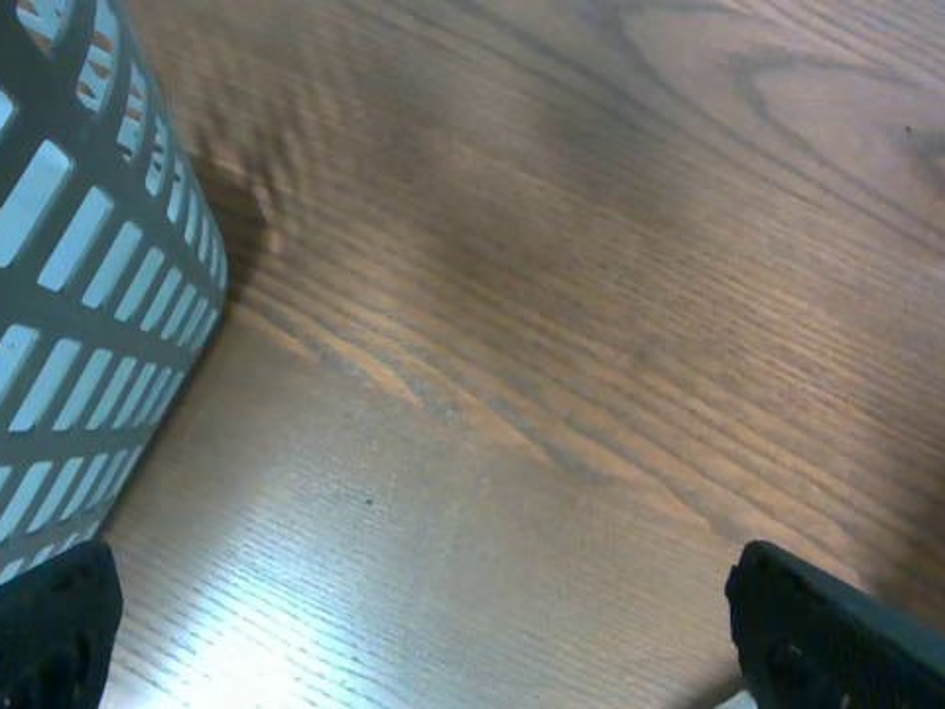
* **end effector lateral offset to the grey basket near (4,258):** 3.2 inches left.
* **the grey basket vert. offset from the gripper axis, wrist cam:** 1.3 inches up.
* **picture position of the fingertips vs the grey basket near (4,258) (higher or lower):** Lower.
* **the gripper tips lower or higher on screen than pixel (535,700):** Higher.
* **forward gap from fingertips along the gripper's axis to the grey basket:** 1.9 inches.
